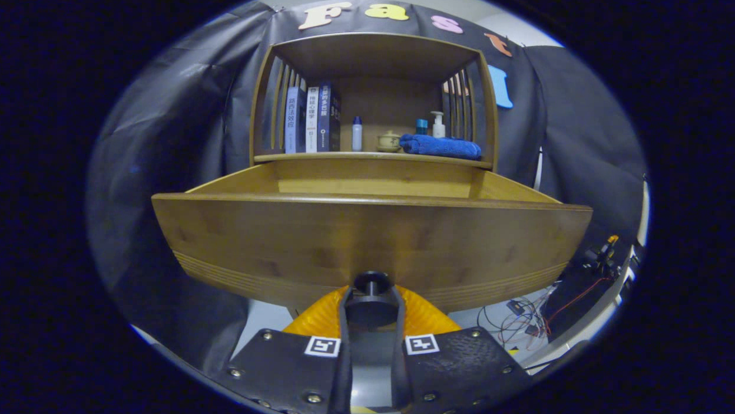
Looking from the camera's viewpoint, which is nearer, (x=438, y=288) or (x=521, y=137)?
(x=438, y=288)

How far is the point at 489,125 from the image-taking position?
350 mm

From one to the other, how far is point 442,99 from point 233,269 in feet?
2.741

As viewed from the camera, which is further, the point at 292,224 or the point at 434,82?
the point at 434,82

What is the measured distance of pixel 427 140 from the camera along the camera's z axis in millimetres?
401

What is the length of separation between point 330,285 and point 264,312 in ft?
2.393

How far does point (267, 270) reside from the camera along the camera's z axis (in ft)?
0.480

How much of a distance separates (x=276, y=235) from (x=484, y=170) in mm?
424

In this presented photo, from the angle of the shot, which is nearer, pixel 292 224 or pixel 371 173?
pixel 292 224

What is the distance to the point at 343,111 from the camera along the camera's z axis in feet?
2.101

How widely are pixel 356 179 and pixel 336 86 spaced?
1.673 feet

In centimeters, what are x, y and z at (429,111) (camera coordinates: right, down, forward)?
(23.7, -43.0, 64.3)

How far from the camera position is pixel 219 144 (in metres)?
0.549

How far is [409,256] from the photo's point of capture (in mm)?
135

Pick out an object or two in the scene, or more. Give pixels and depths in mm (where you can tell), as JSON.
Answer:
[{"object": "bamboo-coloured cabinet", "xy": [374, 99], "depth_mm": 628}, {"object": "round dark knob", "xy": [371, 284]}]

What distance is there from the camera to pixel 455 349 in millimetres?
53

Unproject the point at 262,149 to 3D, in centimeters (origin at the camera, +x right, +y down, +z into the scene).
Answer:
(-25.0, -15.9, 39.5)

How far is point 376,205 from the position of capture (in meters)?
0.121
